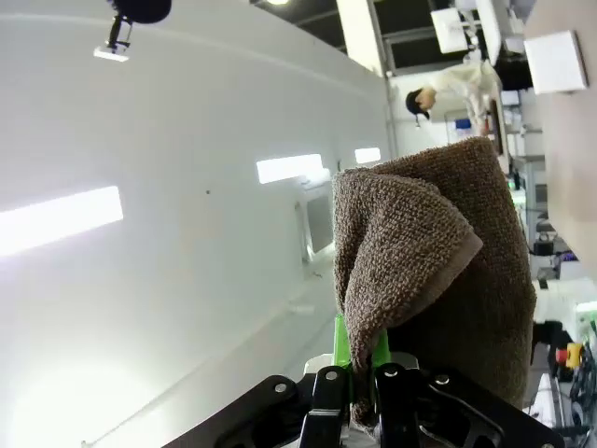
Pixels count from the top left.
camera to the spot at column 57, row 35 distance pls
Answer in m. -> The spot at column 57, row 35 sits 1.16 metres from the camera.
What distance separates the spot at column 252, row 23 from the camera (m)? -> The camera is separated from the spot at column 252, row 23 by 2.51 metres.
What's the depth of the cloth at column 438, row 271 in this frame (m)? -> Looking through the camera, the cloth at column 438, row 271 is about 0.11 metres away.
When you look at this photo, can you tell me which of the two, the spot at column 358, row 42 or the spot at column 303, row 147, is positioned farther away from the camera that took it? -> Of the spot at column 358, row 42 and the spot at column 303, row 147, the more remote from the camera is the spot at column 358, row 42.
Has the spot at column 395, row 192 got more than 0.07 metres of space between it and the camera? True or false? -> True.
